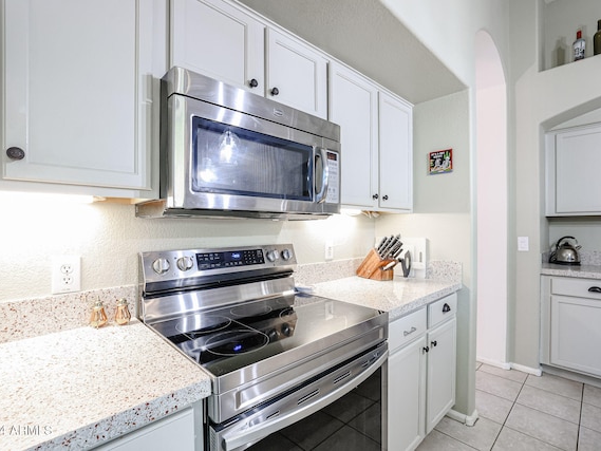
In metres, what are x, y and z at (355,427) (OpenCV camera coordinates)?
(0.21, 0.77, 1.20)

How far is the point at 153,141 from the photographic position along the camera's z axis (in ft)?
3.40

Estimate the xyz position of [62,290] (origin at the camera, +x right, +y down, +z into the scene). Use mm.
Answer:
(-802, 222, 1109)

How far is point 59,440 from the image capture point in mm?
571

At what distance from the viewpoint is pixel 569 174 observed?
8.62ft

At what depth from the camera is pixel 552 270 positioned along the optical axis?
2.50m

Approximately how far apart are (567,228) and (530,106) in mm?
1224

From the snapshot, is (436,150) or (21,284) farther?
(436,150)

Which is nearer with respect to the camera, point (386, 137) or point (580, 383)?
point (386, 137)

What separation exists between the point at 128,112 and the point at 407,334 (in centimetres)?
144

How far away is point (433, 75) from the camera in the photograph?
179 cm

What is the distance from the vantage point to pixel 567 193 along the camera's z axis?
2638 mm

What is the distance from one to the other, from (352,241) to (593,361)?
6.89ft

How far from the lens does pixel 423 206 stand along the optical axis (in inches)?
85.7

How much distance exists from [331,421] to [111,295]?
2.98ft

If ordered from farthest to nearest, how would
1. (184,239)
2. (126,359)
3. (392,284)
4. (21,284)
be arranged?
(392,284) > (184,239) > (21,284) > (126,359)

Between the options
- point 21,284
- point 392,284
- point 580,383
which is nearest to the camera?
point 21,284

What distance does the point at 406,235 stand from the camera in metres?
2.26

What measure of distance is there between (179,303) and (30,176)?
0.65 meters

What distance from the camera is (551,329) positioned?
252 cm

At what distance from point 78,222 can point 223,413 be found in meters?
0.84

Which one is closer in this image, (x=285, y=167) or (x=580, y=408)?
(x=285, y=167)

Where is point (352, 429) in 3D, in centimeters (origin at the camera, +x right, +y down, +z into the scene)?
(20, 77, 119)
